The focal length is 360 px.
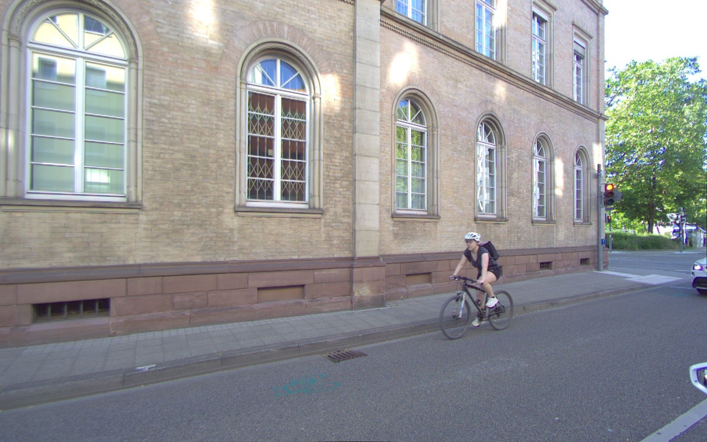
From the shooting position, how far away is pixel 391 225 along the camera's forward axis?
25.8ft

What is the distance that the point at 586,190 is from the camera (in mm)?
14256

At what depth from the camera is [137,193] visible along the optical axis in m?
5.29

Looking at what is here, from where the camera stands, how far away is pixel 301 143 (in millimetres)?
6942

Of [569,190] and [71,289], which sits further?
[569,190]

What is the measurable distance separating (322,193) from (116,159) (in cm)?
334

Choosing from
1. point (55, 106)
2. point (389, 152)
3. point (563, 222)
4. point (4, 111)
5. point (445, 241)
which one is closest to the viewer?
point (4, 111)

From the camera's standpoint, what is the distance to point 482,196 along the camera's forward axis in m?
10.4

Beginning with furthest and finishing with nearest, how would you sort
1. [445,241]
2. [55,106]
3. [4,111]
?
[445,241] > [55,106] > [4,111]

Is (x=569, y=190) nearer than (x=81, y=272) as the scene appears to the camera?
No

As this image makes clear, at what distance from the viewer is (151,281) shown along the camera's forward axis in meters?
5.33

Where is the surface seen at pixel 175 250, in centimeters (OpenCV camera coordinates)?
(-274, 39, 551)

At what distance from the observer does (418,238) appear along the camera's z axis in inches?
331

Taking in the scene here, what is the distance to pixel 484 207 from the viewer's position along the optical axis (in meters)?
10.6

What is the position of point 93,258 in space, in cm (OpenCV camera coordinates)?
(-365, 47, 504)

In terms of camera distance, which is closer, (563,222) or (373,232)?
(373,232)

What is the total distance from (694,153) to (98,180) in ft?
125

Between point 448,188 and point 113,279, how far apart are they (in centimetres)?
714

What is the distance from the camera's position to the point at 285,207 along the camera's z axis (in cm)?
629

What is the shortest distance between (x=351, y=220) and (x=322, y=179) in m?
0.93

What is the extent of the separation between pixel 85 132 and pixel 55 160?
0.59 meters

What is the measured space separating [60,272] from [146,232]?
1.11 meters

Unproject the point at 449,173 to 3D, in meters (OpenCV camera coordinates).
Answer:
(2.34, -1.21, 9.08)
